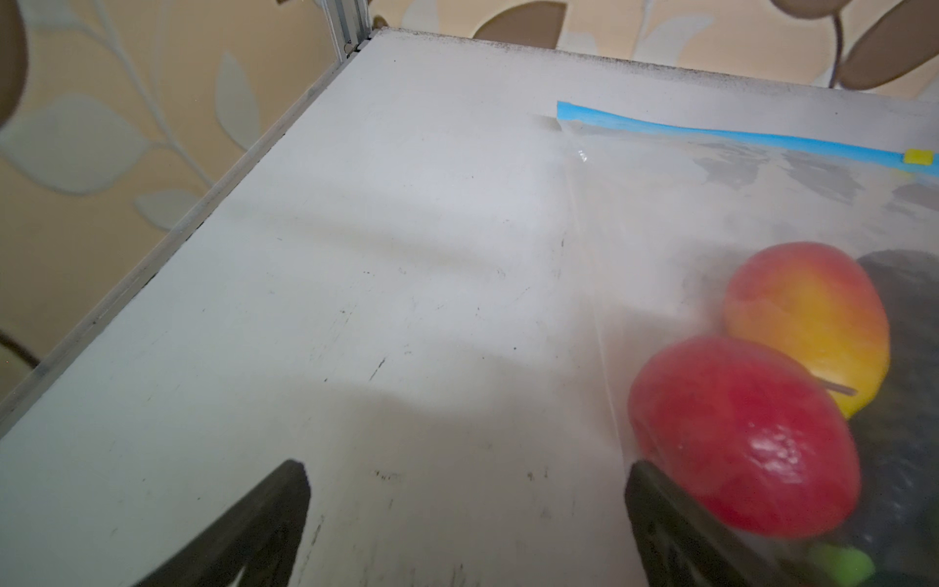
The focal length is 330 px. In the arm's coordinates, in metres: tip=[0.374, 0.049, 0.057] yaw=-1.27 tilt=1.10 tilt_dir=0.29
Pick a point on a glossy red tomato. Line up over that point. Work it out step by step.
Glossy red tomato: pixel (735, 418)
Where the gripper would land: (462, 500)
Offset right in the image ≈ 0.082 m
Offset up in the image ≈ 0.013 m
Image right, in the arm's axes = (cos(yaw), sin(yaw)) = (cos(-1.27), sin(-1.27)) = (0.296, -0.955)
Image up, in the arm's axes = (-sin(yaw), cos(yaw)) = (0.955, 0.296)
Move = offset right × image right + offset up × image up = 0.082 × (0.296, -0.955) + 0.013 × (0.955, 0.296) = (0.037, -0.074) m
Target = tip + move = (0.374, 0.049) + (0.037, -0.074) = (0.411, -0.025) m
Distance to move = √(0.037² + (-0.074)²) = 0.083 m
Already lined up (within 0.02 m)? 0.083 ≥ 0.02, so no
